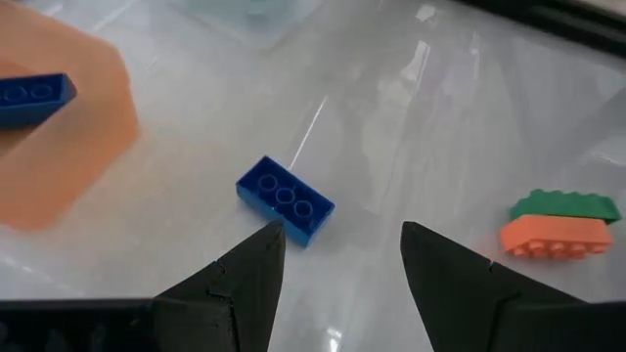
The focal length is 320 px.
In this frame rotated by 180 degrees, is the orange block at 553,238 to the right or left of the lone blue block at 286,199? left
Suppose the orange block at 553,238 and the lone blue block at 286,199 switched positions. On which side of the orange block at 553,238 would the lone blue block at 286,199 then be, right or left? right
